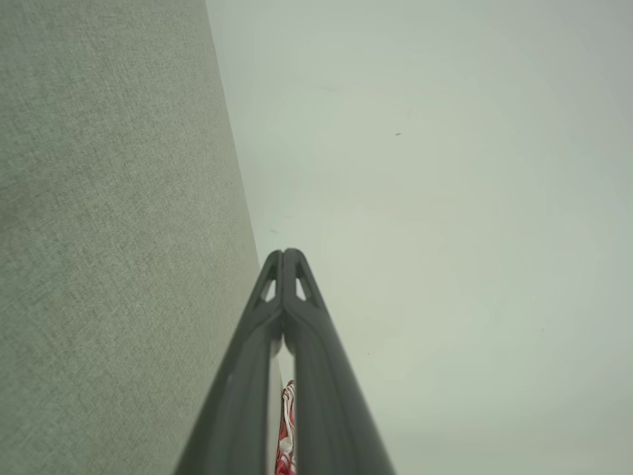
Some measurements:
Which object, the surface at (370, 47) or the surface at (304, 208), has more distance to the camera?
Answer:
The surface at (304, 208)
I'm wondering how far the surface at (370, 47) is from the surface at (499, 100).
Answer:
Approximately 0.192 m
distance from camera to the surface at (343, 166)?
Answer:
Approximately 0.498 m
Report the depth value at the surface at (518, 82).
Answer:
Approximately 0.458 m
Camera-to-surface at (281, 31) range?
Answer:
Approximately 0.434 m
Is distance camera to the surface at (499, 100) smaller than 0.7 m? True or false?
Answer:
True
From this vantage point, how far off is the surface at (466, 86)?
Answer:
Approximately 0.458 m
